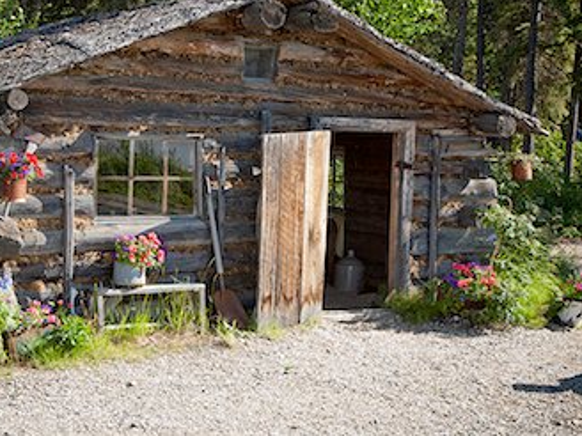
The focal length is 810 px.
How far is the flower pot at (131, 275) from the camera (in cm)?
810.9
